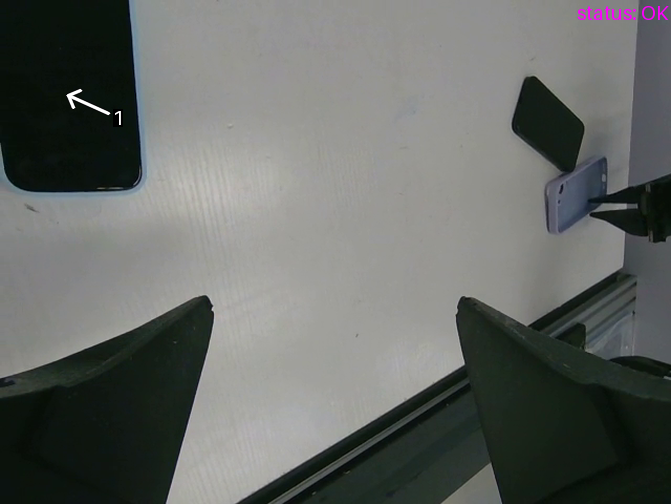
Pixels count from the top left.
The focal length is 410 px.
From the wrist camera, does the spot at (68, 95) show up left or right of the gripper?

Left.

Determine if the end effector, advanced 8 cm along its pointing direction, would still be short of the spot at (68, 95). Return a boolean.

True

